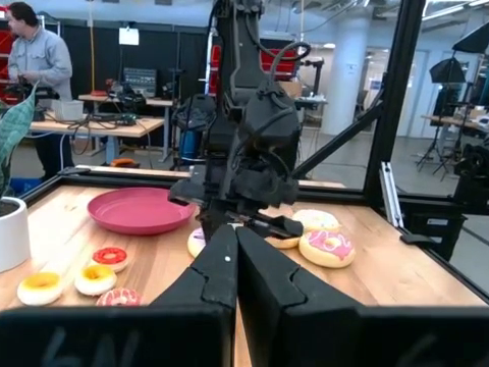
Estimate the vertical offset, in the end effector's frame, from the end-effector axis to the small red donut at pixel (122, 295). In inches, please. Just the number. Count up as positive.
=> -7.4
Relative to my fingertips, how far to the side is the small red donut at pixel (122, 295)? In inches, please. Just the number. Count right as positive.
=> -4.1
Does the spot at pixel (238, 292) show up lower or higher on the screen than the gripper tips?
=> Lower.
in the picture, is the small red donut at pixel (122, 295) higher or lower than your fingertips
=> Lower.
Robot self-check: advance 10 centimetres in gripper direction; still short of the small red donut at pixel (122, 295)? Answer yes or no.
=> Yes.
